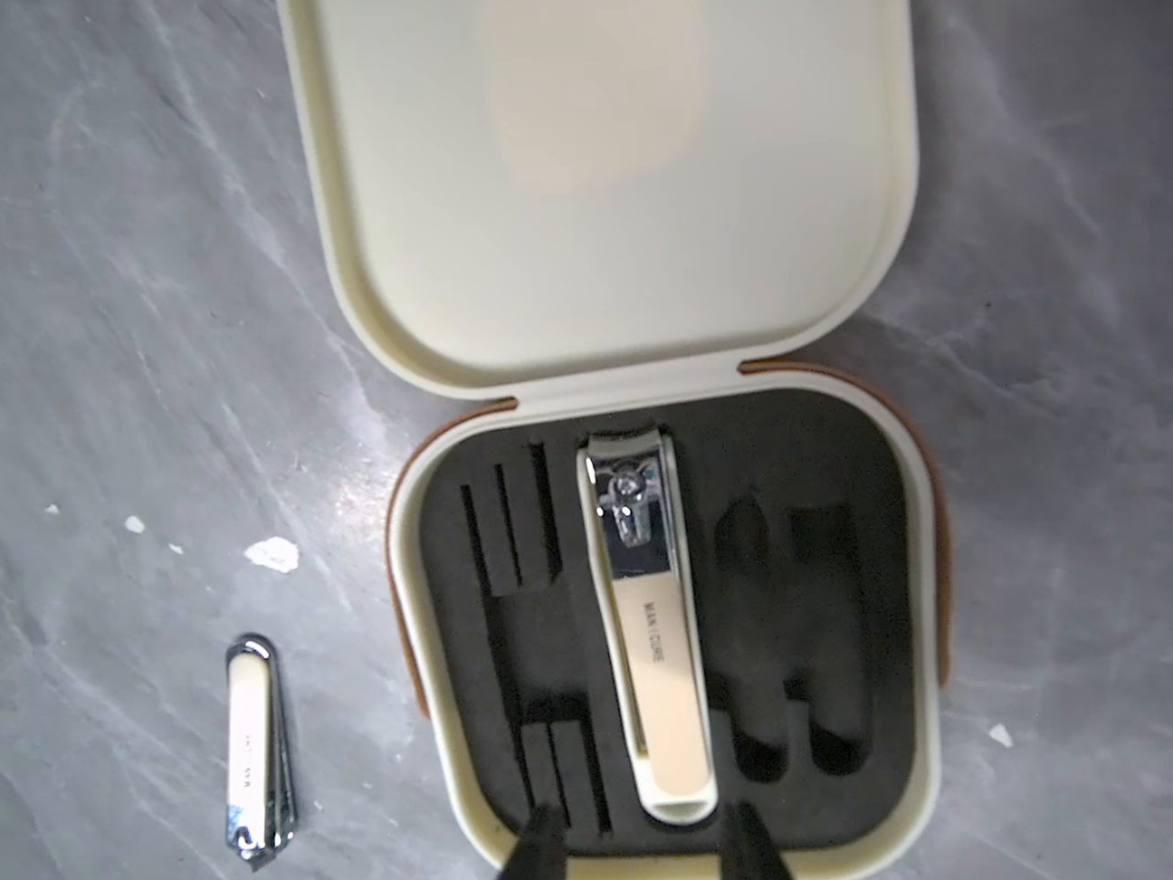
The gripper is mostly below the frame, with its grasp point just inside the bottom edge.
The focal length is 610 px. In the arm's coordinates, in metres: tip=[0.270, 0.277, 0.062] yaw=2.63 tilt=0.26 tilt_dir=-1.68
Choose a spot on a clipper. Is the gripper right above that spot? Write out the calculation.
Clipper: at (636, 538)
Where the gripper would land: (633, 704)
Gap right in the picture ≈ 0.001 m
Gap up in the picture ≈ 0.036 m
Picture right, in the arm's axes = (cos(yaw), sin(yaw)) = (cos(2.63), sin(2.63)) = (-0.872, 0.490)
Picture up, in the arm's axes = (-sin(yaw), cos(yaw)) = (-0.490, -0.872)
Move = gap right × picture right + gap up × picture up = 0.001 × (-0.872, 0.490) + 0.036 × (-0.490, -0.872) = (-0.019, -0.031) m
Target = tip + move = (0.270, 0.277) + (-0.019, -0.031) = (0.251, 0.246) m
Length of the move = √((-0.019)² + (-0.031)²) = 0.036 m
Lined up (within 0.02 m)? 0.036 ≥ 0.02, so no
